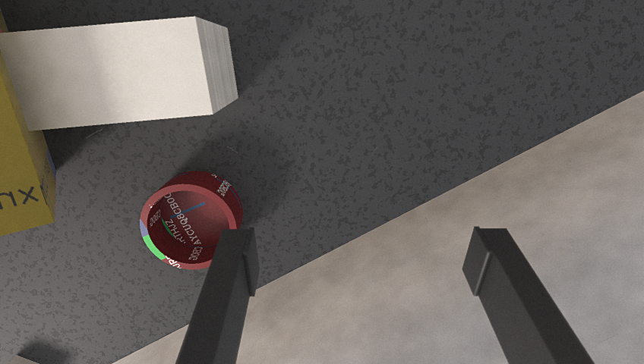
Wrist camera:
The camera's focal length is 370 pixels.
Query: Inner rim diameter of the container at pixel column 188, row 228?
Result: 5.9 cm
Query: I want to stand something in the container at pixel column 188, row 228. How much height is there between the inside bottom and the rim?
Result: 2.5 cm
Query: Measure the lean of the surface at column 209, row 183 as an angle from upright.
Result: 0 degrees
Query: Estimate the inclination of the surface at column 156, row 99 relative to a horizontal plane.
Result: 0 degrees
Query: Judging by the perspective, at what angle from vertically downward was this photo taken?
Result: 19 degrees
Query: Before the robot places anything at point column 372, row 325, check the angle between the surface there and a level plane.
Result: 90 degrees
